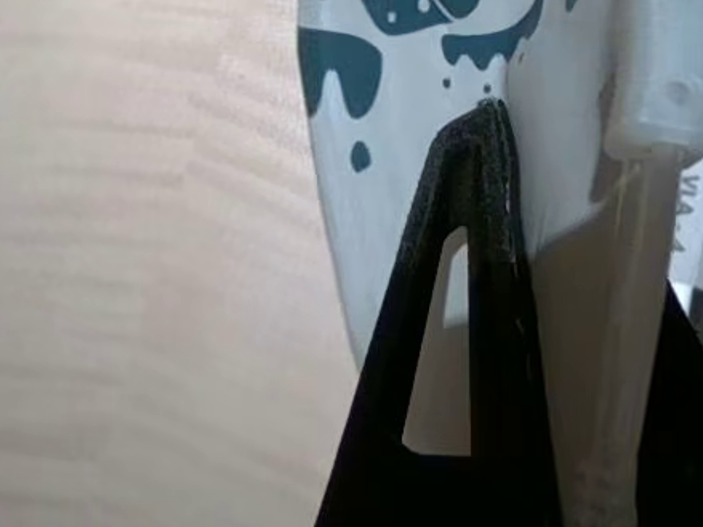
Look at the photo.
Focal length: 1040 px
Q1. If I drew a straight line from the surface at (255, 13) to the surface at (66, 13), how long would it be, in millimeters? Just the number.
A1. 57

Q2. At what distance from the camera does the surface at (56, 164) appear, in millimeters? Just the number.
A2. 305

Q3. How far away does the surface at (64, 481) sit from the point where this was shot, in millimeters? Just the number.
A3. 294

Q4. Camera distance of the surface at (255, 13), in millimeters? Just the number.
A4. 304

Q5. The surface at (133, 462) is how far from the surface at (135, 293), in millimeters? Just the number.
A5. 46

